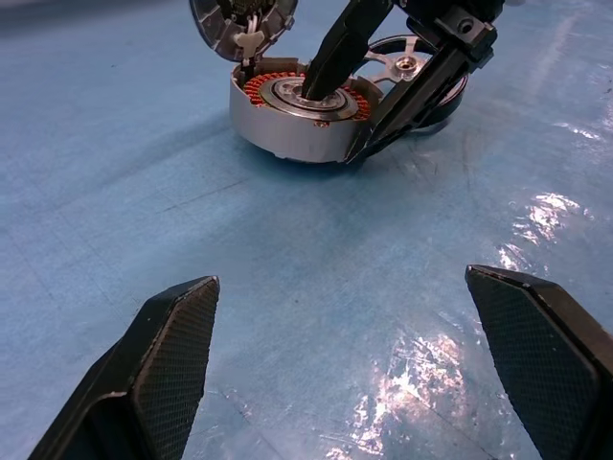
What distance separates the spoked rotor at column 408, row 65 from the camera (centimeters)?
24.3 cm

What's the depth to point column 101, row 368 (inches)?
2.5 in

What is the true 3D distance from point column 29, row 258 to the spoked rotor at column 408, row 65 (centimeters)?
23.5 cm

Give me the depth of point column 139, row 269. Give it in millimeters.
157 mm

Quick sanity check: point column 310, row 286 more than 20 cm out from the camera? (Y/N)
N

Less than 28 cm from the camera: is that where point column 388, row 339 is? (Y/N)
Y

